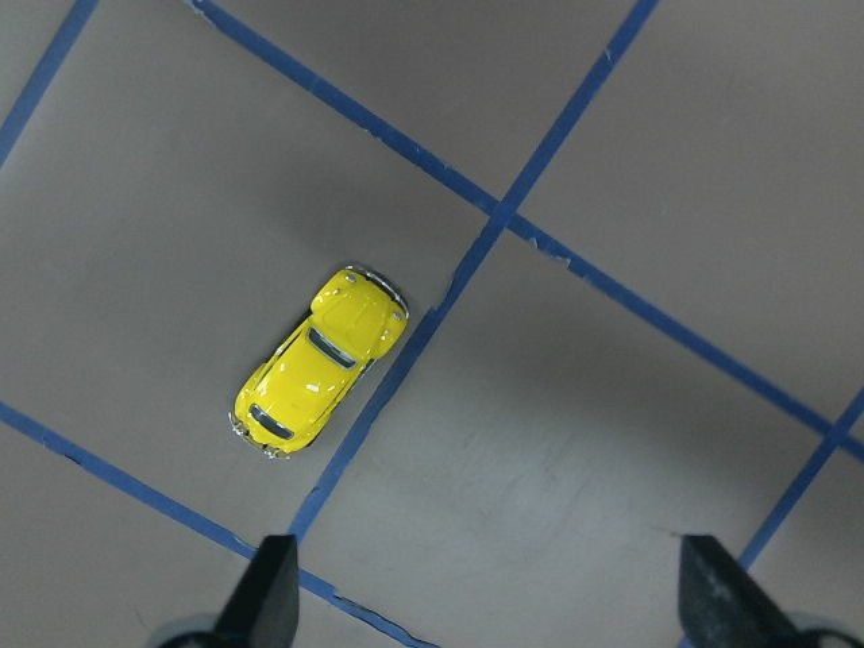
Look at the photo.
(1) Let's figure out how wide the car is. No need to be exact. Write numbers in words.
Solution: forty-two millimetres
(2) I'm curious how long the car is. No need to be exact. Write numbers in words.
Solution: one hundred fourteen millimetres
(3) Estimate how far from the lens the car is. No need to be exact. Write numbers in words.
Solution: three hundred seventeen millimetres
